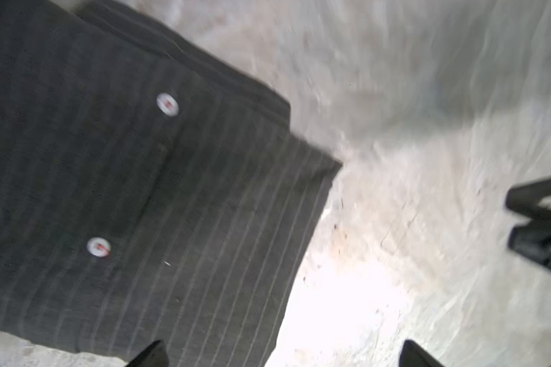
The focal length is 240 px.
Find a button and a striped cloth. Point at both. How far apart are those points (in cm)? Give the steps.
Button: pixel (166, 103), depth ≈ 18.8 cm
Striped cloth: pixel (200, 189), depth ≈ 19.0 cm
Gap in the image plane ≈ 6.7 cm
Depth gap = 19.0 − 18.8 = 0.2 cm
Straight-line distance = √(gap in the image plane² + depth gap²) = √(6.7² + 0.2²) = 6.7 cm
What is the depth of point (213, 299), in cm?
21.1
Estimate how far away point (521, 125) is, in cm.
28.2
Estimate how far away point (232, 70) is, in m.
0.216
